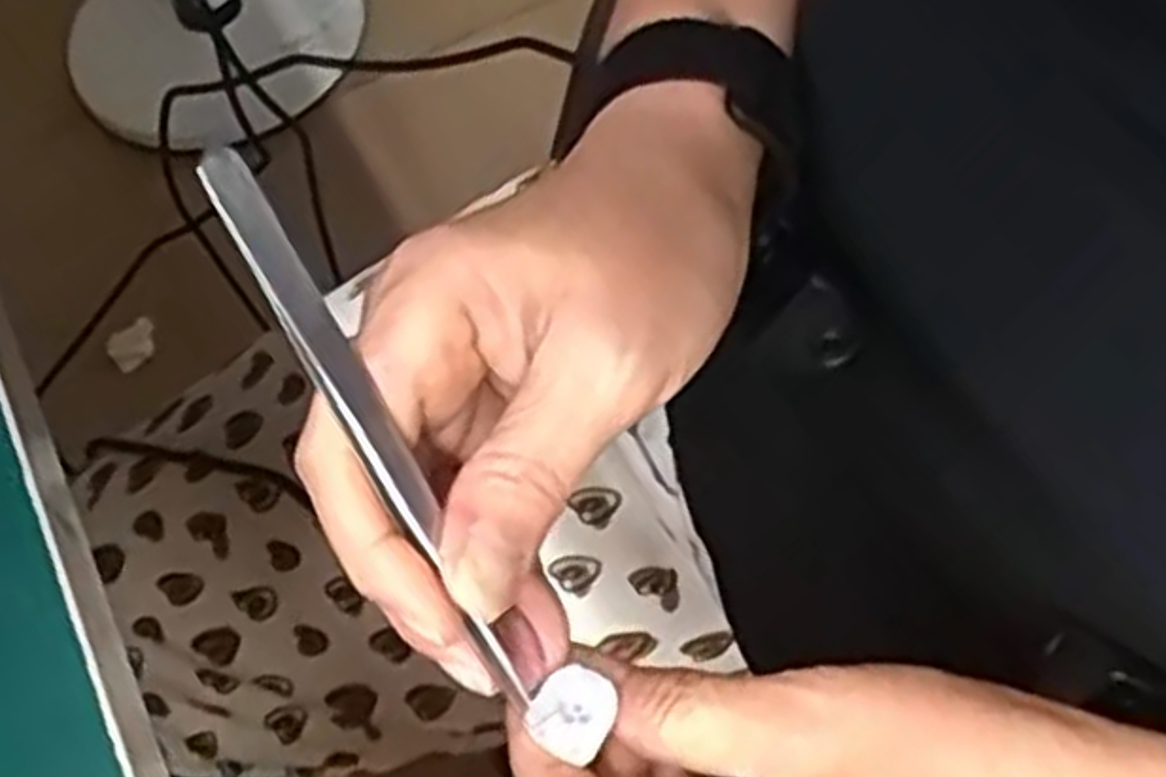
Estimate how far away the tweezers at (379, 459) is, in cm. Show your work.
Edge pixels: (206, 153), (534, 693)
Actual size across the line of sight ≈ 12.6 cm
Size in pixels = √((534 − 206)² + (693 − 153)²) = 632 px
Focal length ≈ 1280 px
Depth = focal length × actual size ÷ size in pixels = 1280 × 12.6 ÷ 632 = 25.5 cm
